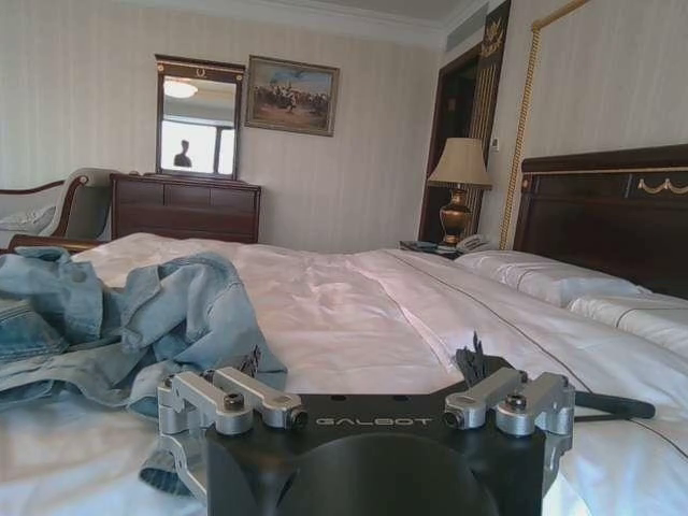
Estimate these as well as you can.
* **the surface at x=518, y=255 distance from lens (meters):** 2.1
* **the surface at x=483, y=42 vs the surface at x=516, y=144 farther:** surface at x=483, y=42
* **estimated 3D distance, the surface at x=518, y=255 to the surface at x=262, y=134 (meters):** 2.6
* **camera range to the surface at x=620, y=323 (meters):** 1.1
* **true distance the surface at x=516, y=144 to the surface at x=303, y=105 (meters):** 2.0
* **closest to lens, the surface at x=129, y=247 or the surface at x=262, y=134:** surface at x=129, y=247
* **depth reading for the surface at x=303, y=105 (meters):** 3.8
